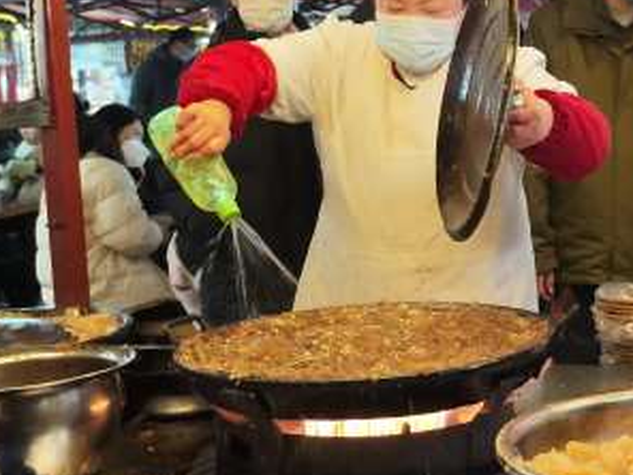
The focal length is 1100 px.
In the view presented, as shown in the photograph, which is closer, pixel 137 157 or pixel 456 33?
pixel 456 33

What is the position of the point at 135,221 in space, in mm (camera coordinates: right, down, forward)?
(-762, -72, 4886)

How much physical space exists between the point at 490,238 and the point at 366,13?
2.57ft

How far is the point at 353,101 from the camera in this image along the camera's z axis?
2383mm

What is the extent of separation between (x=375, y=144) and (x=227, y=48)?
1.19 feet

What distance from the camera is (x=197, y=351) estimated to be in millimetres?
1797

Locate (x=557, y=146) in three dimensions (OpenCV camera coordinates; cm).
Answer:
(47, -18, 210)

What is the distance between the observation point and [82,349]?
2025 mm

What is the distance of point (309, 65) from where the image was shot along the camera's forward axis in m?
2.41

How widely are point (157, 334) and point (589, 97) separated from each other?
5.16 ft

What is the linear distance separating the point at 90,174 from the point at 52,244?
189cm

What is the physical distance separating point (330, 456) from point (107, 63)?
10.3 metres

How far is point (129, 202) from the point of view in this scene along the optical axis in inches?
191

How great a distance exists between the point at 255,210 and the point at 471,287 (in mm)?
1040

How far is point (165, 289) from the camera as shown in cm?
510

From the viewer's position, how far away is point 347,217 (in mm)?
2394

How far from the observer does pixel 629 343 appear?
219 centimetres

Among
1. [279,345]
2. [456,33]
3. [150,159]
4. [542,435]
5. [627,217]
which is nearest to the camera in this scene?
[542,435]

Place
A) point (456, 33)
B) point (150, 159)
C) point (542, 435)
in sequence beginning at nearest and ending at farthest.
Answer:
point (542, 435) → point (456, 33) → point (150, 159)

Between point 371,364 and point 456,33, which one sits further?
point 456,33

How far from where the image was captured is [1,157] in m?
9.39

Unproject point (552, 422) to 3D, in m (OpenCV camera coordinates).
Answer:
(0.33, 0.26, 1.51)
